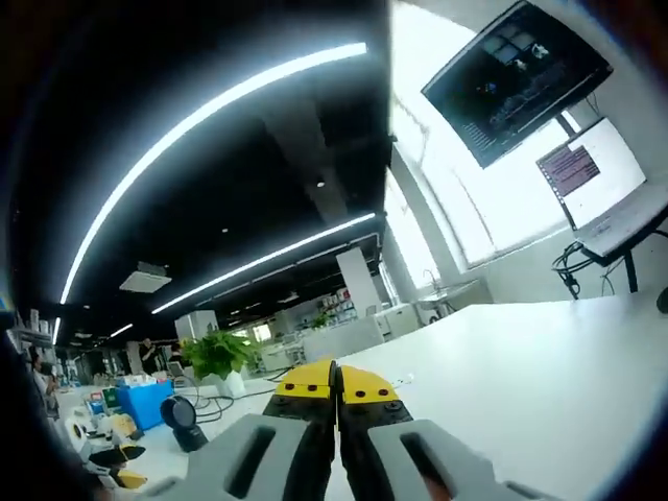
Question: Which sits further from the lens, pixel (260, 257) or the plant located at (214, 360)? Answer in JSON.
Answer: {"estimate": "pixel (260, 257)"}

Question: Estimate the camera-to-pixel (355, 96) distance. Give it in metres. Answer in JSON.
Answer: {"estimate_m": 1.84}

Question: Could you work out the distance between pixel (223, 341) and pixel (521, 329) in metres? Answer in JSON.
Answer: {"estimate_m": 1.04}

